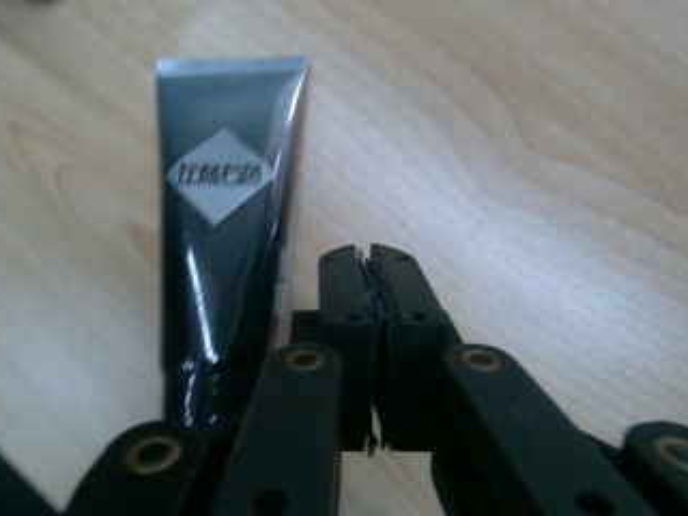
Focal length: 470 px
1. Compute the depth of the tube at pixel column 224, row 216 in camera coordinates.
0.159 metres
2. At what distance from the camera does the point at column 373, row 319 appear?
0.079 metres
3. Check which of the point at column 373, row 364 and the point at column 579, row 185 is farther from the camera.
the point at column 579, row 185
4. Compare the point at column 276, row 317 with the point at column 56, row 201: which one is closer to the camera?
the point at column 276, row 317
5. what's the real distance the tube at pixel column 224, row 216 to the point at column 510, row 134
0.113 metres
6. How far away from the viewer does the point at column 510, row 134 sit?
0.184 metres
